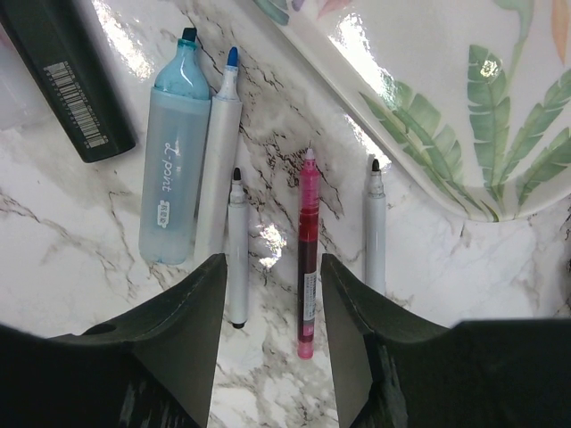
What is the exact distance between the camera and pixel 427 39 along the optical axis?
5.42 inches

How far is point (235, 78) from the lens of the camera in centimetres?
14.1

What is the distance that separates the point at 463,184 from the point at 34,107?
189mm

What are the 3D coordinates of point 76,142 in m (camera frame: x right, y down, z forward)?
(-0.087, -0.030, 0.143)

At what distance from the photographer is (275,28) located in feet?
0.455

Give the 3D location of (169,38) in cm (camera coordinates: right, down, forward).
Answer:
(-4.7, -7.1, 13.9)

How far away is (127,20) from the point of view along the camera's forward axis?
0.136m

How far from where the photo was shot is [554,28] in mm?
138

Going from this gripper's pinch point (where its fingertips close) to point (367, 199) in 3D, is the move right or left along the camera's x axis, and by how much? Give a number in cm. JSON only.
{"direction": "right", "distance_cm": 4.4}

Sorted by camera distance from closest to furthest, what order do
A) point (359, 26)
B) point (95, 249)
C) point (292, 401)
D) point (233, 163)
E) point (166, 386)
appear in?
point (166, 386) → point (359, 26) → point (233, 163) → point (95, 249) → point (292, 401)

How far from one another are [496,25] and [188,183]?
0.139m

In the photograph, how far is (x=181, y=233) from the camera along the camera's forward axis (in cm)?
15.9

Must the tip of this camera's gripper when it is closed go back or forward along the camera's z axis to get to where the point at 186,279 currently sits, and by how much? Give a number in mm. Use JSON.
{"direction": "back", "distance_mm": 35}

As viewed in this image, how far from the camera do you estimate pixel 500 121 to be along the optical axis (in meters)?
0.153

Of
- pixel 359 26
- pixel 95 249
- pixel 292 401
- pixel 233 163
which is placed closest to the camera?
pixel 359 26

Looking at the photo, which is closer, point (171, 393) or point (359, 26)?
point (171, 393)

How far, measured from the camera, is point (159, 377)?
0.072 m

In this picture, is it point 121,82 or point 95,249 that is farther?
point 95,249

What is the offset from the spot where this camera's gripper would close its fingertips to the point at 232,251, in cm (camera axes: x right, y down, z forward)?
(-2.1, -0.2, 2.3)

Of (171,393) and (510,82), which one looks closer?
(171,393)

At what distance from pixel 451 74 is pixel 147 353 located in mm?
149

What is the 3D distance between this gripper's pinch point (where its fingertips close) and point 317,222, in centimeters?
3.1

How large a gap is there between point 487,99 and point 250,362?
0.609 ft

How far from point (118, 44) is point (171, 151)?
4.7 cm

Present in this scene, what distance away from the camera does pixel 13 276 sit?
180 millimetres

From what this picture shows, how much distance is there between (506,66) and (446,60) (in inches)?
1.01

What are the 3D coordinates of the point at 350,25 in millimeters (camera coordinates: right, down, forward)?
(24, -74, 135)
